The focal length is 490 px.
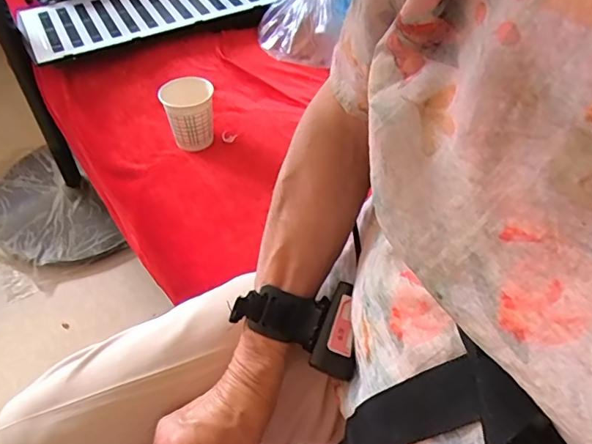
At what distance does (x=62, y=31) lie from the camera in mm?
818

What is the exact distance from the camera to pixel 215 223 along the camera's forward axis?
1.922ft

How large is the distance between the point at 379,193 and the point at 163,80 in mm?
621

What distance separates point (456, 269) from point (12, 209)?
1.11 m

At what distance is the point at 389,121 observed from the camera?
0.758 feet

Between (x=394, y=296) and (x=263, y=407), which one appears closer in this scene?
(x=394, y=296)

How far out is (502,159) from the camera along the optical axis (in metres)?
0.20

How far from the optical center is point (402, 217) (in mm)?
228

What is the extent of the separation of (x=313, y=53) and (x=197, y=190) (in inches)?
14.19

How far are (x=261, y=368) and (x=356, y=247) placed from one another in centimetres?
13.1

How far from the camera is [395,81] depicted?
241mm

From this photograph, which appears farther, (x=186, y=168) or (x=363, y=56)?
(x=186, y=168)

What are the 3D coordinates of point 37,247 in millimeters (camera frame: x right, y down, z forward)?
(-557, 54, 1011)

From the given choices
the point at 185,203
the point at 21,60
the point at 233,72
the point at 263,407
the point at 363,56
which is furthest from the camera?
the point at 21,60

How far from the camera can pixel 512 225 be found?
0.676 feet

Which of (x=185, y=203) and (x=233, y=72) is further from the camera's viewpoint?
(x=233, y=72)

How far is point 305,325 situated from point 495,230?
0.20m

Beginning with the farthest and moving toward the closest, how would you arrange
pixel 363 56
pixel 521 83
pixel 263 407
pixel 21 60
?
1. pixel 21 60
2. pixel 263 407
3. pixel 363 56
4. pixel 521 83

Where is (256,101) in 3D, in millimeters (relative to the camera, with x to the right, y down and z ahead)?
(-60, -183, 735)

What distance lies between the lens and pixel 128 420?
370mm

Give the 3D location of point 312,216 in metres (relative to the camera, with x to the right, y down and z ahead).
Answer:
(0.011, -0.004, 0.355)

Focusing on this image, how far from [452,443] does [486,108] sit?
17.2 cm

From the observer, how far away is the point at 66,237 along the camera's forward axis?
1028mm
